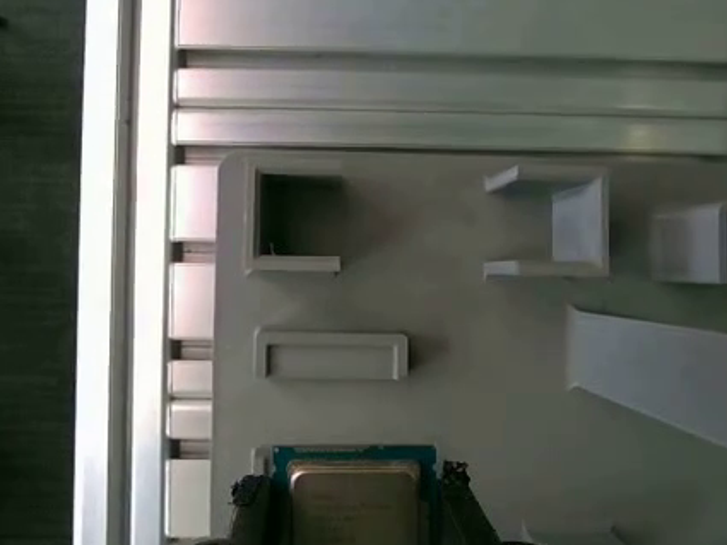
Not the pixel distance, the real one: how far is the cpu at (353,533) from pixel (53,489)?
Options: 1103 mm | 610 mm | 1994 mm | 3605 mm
1103 mm
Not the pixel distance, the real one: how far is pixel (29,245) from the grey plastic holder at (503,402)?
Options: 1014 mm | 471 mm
1014 mm
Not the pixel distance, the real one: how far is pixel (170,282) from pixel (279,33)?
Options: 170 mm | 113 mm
113 mm
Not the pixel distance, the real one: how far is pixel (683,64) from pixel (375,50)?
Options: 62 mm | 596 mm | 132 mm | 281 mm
132 mm
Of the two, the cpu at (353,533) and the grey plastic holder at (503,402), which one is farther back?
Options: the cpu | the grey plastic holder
the grey plastic holder
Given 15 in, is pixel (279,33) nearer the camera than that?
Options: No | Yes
Yes
